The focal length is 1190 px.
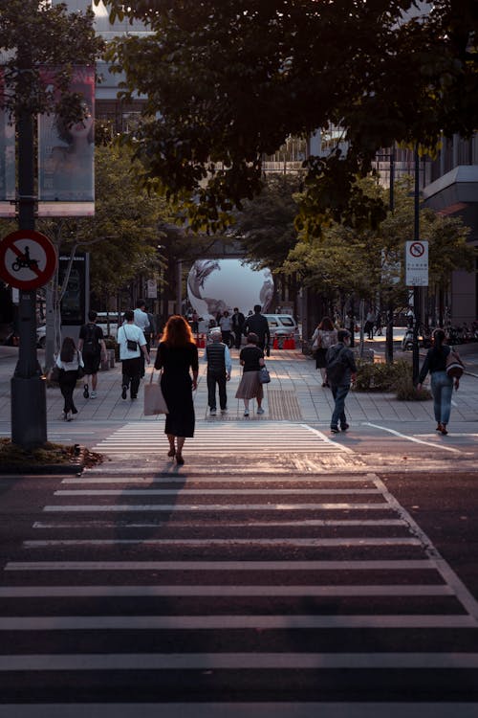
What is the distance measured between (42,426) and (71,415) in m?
10.9

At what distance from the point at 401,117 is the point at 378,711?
8502 millimetres

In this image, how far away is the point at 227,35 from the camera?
12.7 m

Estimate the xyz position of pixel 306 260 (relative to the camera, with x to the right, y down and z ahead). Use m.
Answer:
(2.37, -3.44, 41.81)

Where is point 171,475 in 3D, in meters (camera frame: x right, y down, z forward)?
(-0.74, 1.27, 12.99)

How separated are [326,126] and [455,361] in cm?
774

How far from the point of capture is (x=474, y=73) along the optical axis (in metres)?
12.9

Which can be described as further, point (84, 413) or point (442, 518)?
point (84, 413)

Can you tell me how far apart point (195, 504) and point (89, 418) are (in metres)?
13.7

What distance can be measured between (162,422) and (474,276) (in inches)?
1809

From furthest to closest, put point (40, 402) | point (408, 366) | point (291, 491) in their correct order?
point (408, 366), point (40, 402), point (291, 491)

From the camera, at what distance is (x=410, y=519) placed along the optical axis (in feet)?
33.2

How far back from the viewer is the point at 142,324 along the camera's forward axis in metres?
29.6

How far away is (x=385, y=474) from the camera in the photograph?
12828 millimetres

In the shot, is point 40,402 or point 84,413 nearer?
point 40,402

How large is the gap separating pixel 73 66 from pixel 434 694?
11.0 m

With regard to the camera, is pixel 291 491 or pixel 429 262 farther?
pixel 429 262

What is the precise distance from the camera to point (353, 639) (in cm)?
654

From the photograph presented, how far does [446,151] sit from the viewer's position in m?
68.2

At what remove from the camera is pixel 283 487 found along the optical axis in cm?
1186

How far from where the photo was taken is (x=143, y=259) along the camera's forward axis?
48.4 meters

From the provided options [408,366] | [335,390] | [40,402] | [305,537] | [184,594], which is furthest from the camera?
[408,366]

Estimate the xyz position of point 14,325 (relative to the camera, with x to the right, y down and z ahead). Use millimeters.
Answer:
(-11000, -1618, 58438)
